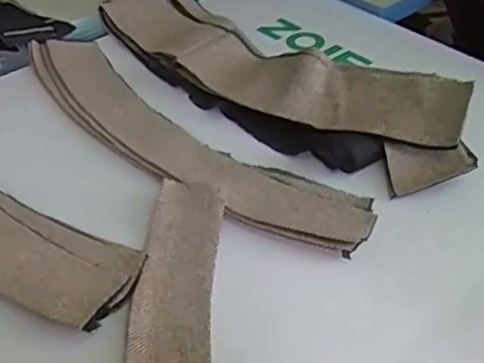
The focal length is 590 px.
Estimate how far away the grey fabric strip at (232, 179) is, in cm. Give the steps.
Opposite edges: (30, 54), (360, 243)
Physical size ≈ 31.1 cm
Size in pixels = √((360 - 30)² + (243 - 54)²) = 380 px
Depth = focal length × physical size / size in pixels = 590 × 31.1 / 380 = 48.3 cm
